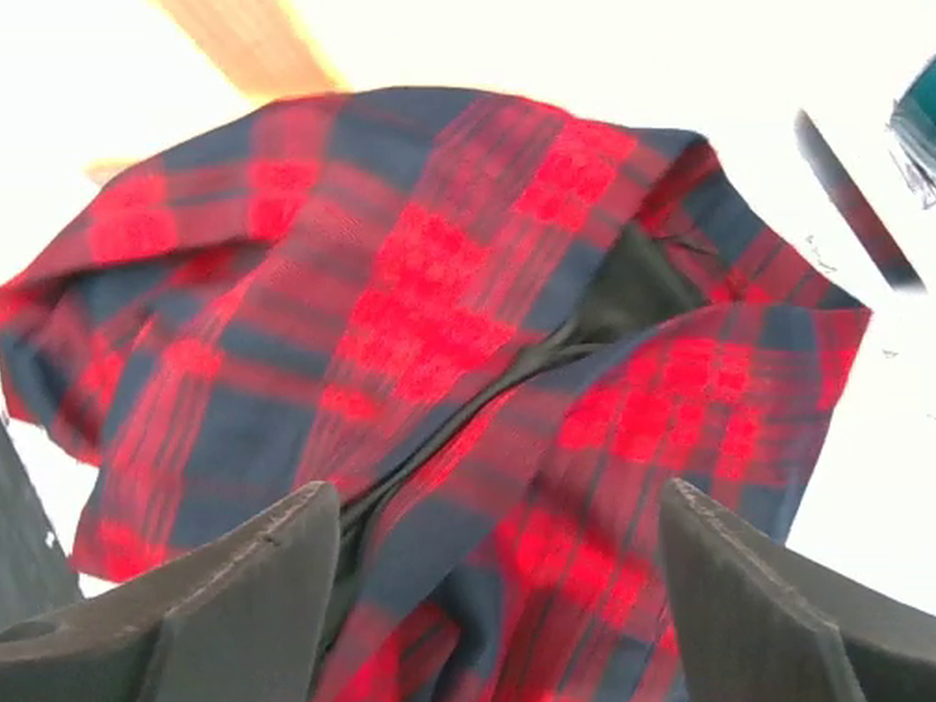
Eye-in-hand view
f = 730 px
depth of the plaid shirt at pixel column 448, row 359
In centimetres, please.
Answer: around 27.5 cm
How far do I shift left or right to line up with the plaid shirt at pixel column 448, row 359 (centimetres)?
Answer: 2.0 cm to the left
